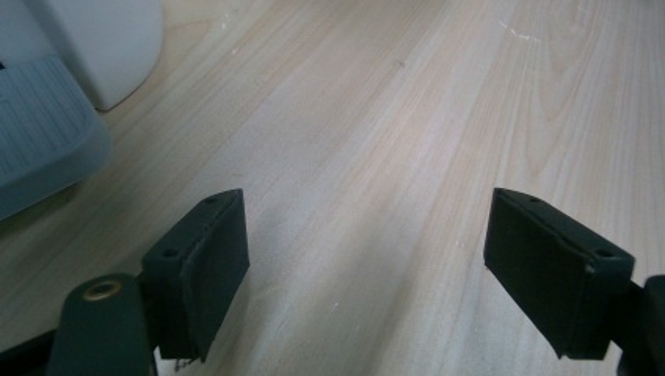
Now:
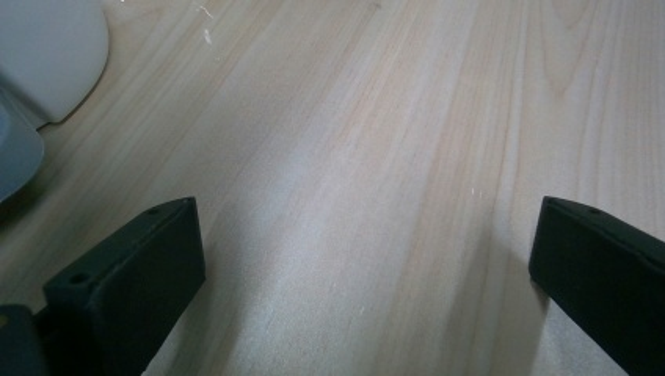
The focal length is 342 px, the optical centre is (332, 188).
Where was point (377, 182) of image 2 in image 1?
[382, 221]
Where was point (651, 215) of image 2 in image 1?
hidden
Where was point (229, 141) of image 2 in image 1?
[261, 160]
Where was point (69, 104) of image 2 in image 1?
[120, 96]
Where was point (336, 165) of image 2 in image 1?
[350, 199]
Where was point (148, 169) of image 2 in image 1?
[185, 171]
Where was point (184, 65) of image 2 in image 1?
[227, 79]
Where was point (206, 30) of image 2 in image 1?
[250, 51]
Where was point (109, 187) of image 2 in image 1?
[147, 180]
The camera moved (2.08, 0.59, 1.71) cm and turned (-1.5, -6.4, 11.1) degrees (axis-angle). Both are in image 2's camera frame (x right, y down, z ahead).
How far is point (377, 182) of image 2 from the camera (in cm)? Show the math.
Match in image 1: (382, 221)
Lens distortion: small
Corrected for the turn = (382, 221) rotated by (1.5, 6.4, -11.1) degrees = (426, 199)
Shift in x = 426 - 377 = 49 px
Pixels from centre = 426 - 332 = 94 px
Depth = (focal length * move right - pixels from centre * move ahead) / shift = (342 * 2.08 - 94 * 1.71) / 49 = (711.36 - 160.74) / 49 = 550.62 / 49 = 11.2 cm
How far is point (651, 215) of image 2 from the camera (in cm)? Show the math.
Match in image 1: hidden, so can't triangulate
Estimated depth ≈ 10.7 cm
